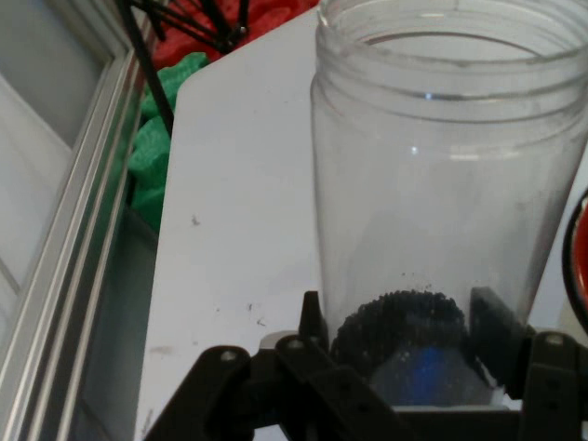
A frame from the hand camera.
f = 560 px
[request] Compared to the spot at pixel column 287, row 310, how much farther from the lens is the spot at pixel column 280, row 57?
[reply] 27 centimeters
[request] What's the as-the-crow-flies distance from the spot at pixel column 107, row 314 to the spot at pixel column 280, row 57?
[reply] 40 centimeters
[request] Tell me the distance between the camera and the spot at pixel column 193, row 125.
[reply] 64 centimeters
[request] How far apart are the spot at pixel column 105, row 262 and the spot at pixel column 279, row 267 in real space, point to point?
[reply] 33 centimeters
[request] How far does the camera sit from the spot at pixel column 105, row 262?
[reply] 66 centimeters
